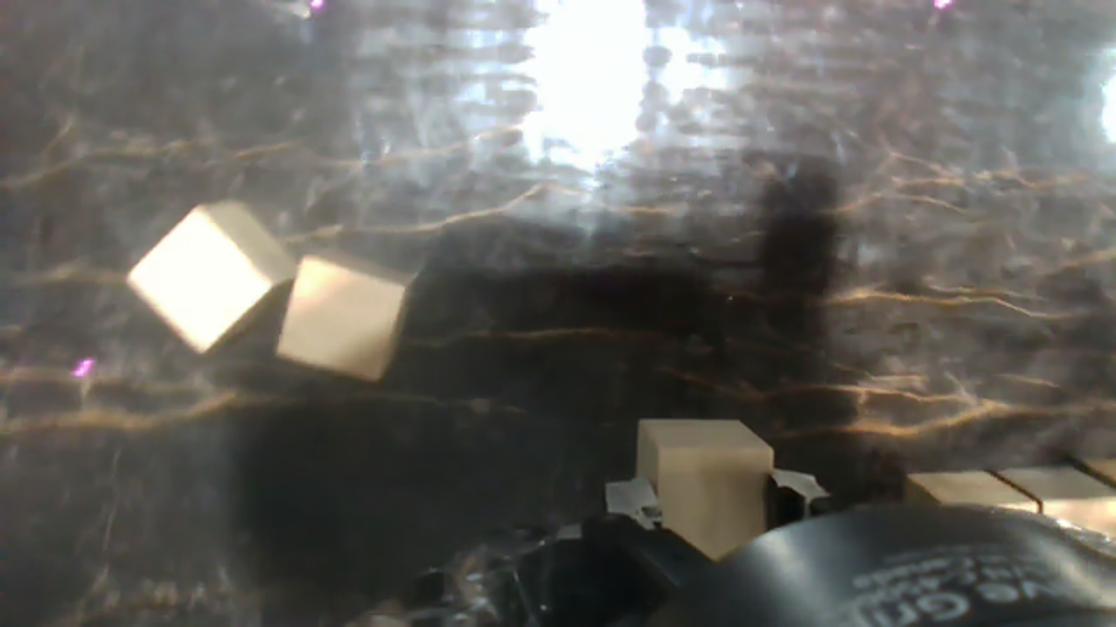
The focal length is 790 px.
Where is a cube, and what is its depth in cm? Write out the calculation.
Position in the image: (218, 263)
Edge pixels: (164, 319), (262, 225)
Size in the image = √((262 - 164)² + (319 - 225)²) = 136 px
Real size ≈ 4.0 cm
Distance from the camera = focal length × real size / size in the image = 790 × 4.0 / 136 = 23.2 cm
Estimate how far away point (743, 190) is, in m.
0.26
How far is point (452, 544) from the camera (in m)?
0.27
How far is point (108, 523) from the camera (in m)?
0.27
